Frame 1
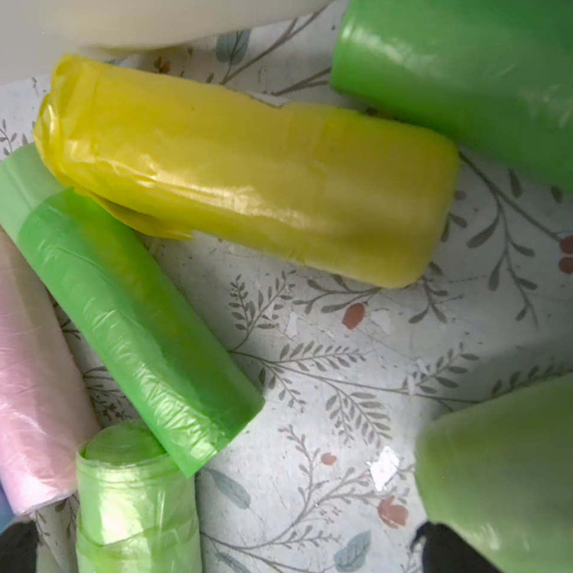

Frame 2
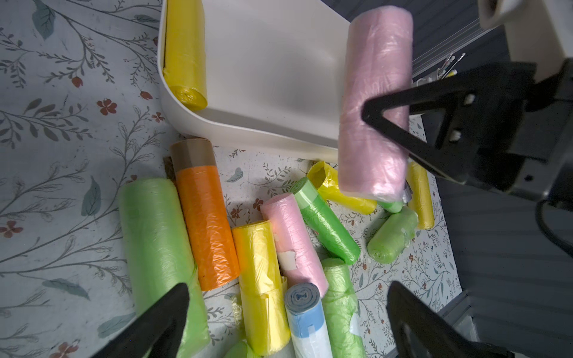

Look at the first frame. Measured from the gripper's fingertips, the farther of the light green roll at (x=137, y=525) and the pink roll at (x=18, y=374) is the pink roll.
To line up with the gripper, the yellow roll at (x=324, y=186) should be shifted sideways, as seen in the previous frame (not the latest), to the left.
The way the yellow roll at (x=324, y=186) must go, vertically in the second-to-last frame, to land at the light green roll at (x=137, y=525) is down.
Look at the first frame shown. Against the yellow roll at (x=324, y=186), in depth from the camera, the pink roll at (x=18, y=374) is farther.
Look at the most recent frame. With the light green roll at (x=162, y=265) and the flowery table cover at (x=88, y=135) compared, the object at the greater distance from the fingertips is the flowery table cover.
